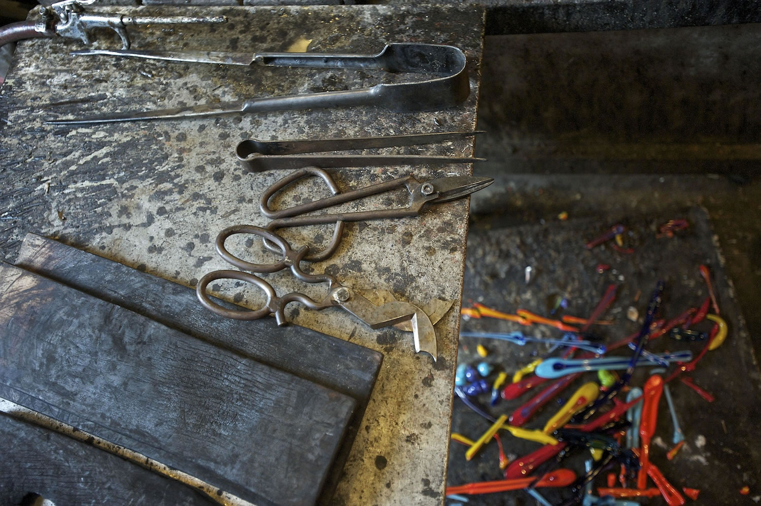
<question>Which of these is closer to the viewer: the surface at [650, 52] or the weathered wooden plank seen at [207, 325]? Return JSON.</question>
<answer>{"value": "weathered wooden plank seen at [207, 325]"}</answer>
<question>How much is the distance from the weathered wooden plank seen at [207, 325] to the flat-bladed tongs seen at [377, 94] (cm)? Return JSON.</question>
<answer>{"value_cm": 24.7}</answer>
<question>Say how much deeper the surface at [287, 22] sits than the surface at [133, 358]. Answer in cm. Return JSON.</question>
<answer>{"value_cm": 17.4}</answer>
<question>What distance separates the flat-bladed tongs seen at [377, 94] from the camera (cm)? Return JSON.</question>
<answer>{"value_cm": 64.6}</answer>
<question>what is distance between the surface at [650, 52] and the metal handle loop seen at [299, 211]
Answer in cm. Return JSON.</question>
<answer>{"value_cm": 48.8}</answer>
